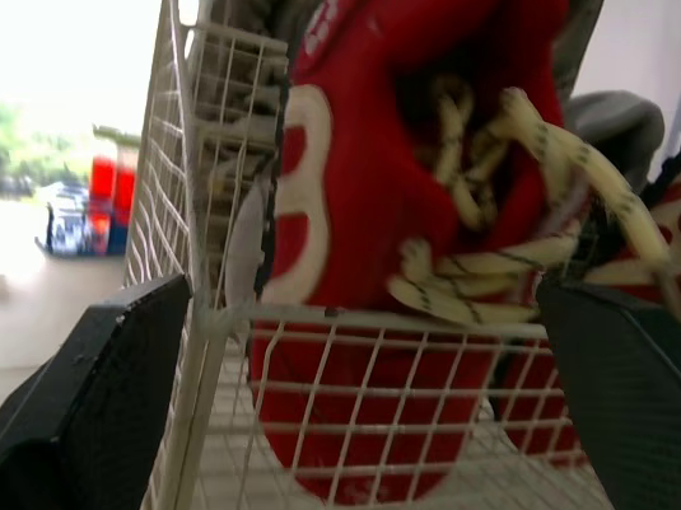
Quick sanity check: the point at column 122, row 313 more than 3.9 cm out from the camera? yes
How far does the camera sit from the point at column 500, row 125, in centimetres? 13.2 cm
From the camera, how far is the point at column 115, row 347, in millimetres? 66 mm
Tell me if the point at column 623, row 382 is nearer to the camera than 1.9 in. no
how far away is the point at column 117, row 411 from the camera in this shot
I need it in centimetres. 6.6 cm
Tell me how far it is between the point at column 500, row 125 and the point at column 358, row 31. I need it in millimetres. 45 mm
